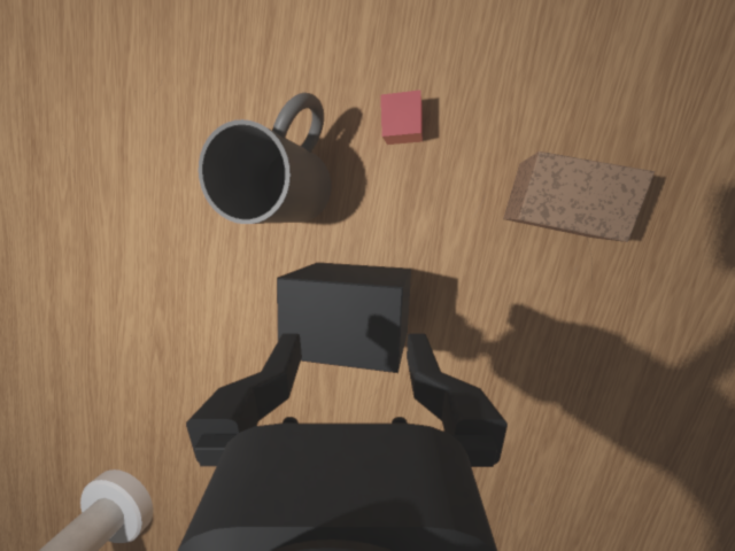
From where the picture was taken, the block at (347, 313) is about 23 cm away.
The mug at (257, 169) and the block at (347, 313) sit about 16 cm from each other.
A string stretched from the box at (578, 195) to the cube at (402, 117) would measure 14 cm.
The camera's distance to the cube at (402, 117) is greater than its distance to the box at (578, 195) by 3 cm.
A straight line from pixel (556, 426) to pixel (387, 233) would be 23 cm long.
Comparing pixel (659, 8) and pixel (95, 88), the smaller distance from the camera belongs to pixel (659, 8).
